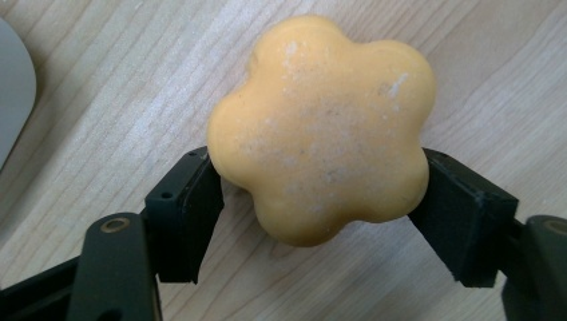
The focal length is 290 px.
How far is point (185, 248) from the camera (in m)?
0.069
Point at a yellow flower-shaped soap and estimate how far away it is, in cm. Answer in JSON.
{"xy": [313, 131], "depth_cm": 6.7}
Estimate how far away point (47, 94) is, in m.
0.104
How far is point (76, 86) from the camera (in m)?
0.103
